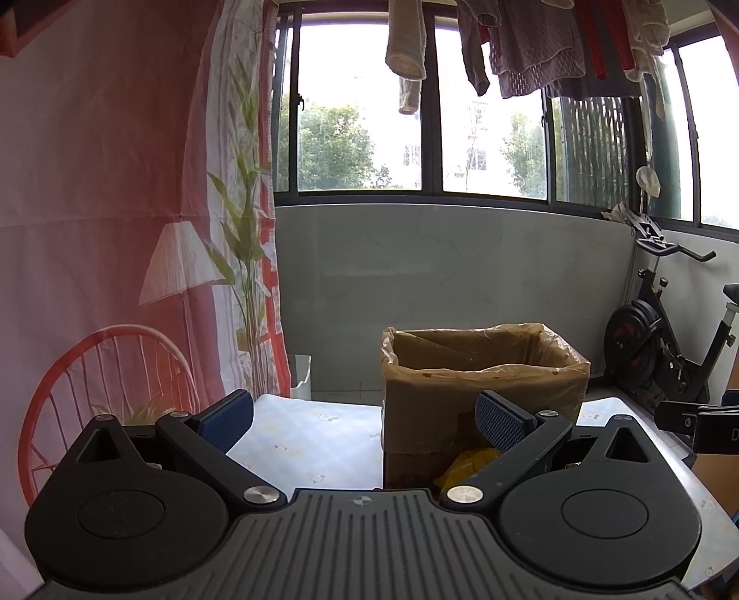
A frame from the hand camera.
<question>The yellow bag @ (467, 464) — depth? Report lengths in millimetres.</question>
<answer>386 millimetres</answer>
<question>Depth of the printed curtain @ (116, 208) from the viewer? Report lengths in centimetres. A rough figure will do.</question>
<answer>36 centimetres</answer>
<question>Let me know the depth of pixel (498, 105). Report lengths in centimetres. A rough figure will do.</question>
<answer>161 centimetres</answer>
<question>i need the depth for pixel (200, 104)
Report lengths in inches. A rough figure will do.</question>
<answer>20 inches</answer>
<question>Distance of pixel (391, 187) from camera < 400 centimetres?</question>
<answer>Yes</answer>
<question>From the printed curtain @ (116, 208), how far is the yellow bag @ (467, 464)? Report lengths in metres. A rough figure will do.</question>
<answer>0.56 metres</answer>
